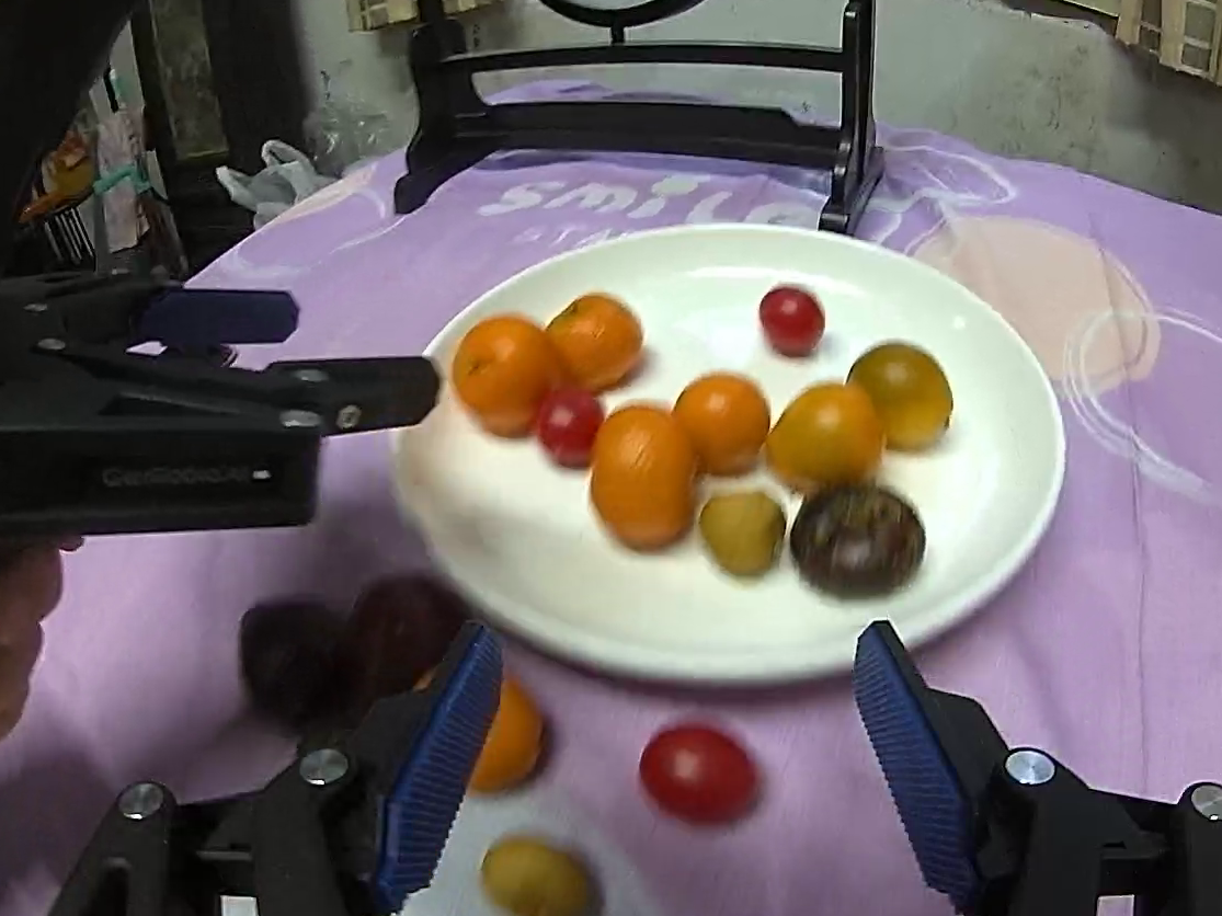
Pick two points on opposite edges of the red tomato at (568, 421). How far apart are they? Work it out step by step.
Actual size ≈ 2.8 cm
Opposite edges: (555, 460), (580, 388)
Size in the image = √((580 - 555)² + (460 - 388)²) = 76 px
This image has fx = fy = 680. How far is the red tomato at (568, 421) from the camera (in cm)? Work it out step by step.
Depth = focal length · actual size / size in the image = 680 · 2.8 / 76 = 25.1 cm
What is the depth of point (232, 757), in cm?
17.7
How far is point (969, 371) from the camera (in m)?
0.272
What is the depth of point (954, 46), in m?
0.803
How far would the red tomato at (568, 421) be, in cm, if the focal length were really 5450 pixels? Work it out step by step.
Depth = focal length · actual size / size in the image = 5450 · 2.8 / 76 = 200.8 cm
